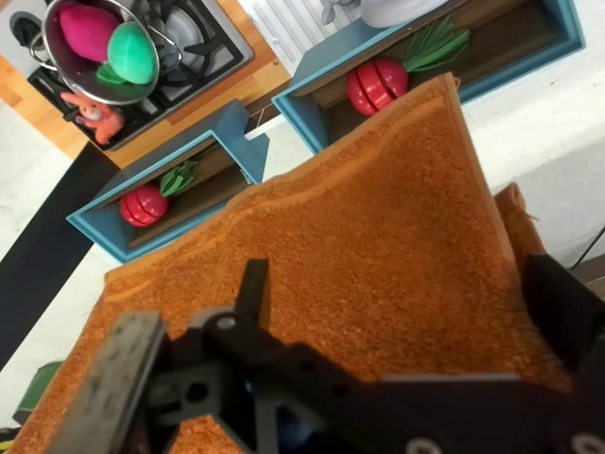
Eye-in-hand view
(1) I need to know: is the spot at pixel (529, 129) over 76 cm from the camera?
Solution: yep
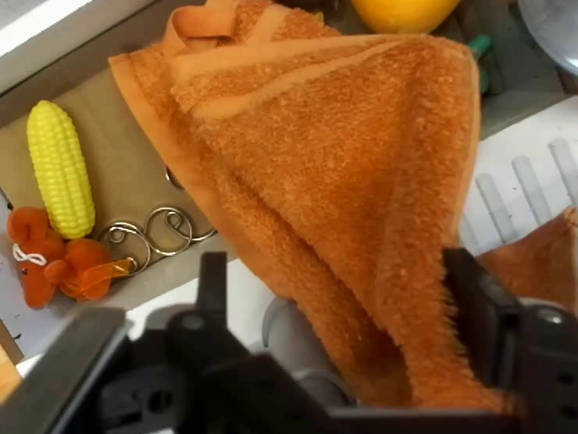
(2) I need to know: is the sink at (23, 31) over 47 cm from the camera?
Solution: nope
